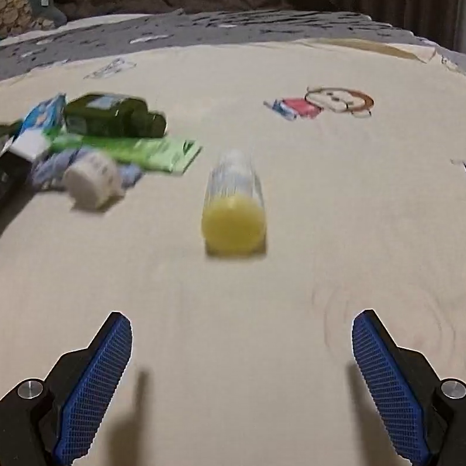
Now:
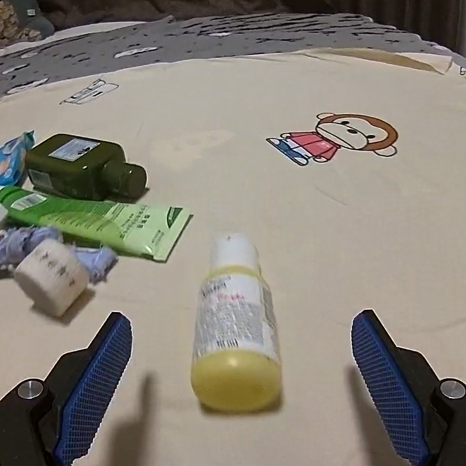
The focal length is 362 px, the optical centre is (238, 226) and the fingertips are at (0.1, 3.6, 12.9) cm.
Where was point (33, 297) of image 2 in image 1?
[75, 196]
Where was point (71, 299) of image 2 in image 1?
[107, 196]
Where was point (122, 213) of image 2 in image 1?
[147, 145]
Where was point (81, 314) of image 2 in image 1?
[113, 209]
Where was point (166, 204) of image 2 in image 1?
[182, 140]
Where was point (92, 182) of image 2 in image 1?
[122, 126]
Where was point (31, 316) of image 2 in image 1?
[71, 216]
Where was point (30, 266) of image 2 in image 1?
[80, 165]
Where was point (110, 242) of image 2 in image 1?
[138, 161]
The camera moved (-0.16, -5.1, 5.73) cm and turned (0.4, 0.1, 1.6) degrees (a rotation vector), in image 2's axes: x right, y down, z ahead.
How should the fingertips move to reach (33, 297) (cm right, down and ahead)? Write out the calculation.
In image 1: (75, 196)
Lens distortion: too large to triangulate
Depth ≈ 15.8 cm
Right of the camera ≈ -10.3 cm
Down from the camera ≈ 3.6 cm
From the fingertips = (right, down, depth) - fingertips = (-10.3, 3.6, 15.8) - (0.1, 3.6, 12.9) = (-10.4, 0.0, 2.9) cm
Is that point where the fingertips would close? no
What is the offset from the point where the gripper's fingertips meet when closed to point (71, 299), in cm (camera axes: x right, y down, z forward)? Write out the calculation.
In image 1: (107, 196)
Lens distortion: too large to triangulate
Depth ≈ 16.0 cm
Right of the camera ≈ -8.1 cm
Down from the camera ≈ 3.5 cm
From the fingertips = (right, down, depth) - fingertips = (-8.1, 3.5, 16.0) - (0.1, 3.6, 12.9) = (-8.2, -0.1, 3.1) cm
Is that point where the fingertips would close? no
